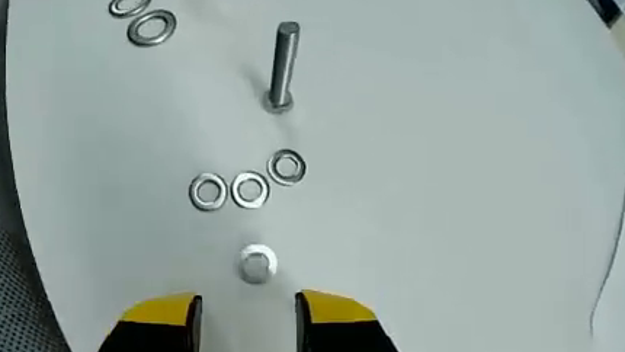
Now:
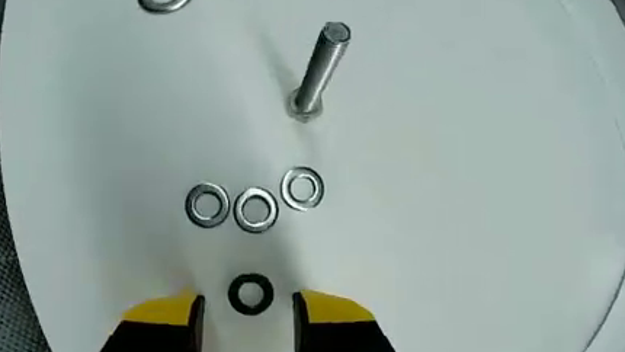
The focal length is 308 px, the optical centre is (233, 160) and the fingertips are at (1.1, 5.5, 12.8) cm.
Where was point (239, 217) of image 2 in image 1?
[236, 198]
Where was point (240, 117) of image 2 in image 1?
[225, 117]
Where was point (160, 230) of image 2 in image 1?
[165, 218]
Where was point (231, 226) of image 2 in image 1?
[230, 206]
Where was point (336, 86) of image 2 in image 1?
[303, 80]
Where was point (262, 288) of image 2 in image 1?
[264, 257]
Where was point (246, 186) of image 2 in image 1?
[238, 172]
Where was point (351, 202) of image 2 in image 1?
[331, 173]
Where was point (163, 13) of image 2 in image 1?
[150, 46]
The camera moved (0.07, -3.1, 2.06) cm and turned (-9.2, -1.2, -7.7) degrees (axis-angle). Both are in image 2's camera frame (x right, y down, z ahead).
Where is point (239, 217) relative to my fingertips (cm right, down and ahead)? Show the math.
Match in image 1: (236, 198)
Lens distortion: small
Corrected for the turn = (236, 198) rotated by (9.2, 1.2, 7.7) degrees = (241, 149)
Disparity in y = 149 - 217 = -68 px
Pixels from centre = 149 - 160 = -11 px
Depth = (focal length * move down - pixels from centre * move ahead) / disparity = (308 * (-3.1) - (-11) * 2.06) / (-68) = (-954.8 - (-22.66)) / (-68) = -932.14 / (-68) = 13.7 cm
Right of the camera = (x - centre x) * depth / focal length = (239 - 233) * 13.7 / 308 = 0.3 cm
Down from the camera = (y - centre y) * depth / focal length = (217 - 160) * 13.7 / 308 = 2.5 cm
From the fingertips = (right, down, depth) - fingertips = (0.3, 2.5, 13.7) - (1.1, 5.5, 12.8) = (-0.8, -3.0, 0.9) cm
Between the fingers? no
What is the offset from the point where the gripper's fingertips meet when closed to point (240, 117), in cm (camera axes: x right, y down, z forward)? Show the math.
Match in image 1: (225, 117)
Lens distortion: small
Corrected for the turn = (225, 117) rotated by (9.2, 1.2, 7.7) degrees = (241, 65)
Disparity in y = 65 - 117 = -52 px
Pixels from centre = 65 - 160 = -95 px
Depth = (focal length * move down - pixels from centre * move ahead) / disparity = (308 * (-3.1) - (-95) * 2.06) / (-52) = (-954.8 - (-195.7)) / (-52) = -759.1 / (-52) = 14.6 cm
Right of the camera = (x - centre x) * depth / focal length = (240 - 233) * 14.6 / 308 = 0.3 cm
Down from the camera = (y - centre y) * depth / focal length = (117 - 160) * 14.6 / 308 = -2.0 cm
From the fingertips = (right, down, depth) - fingertips = (0.3, -2.0, 14.6) - (1.1, 5.5, 12.8) = (-0.8, -7.5, 1.8) cm
Between the fingers? no
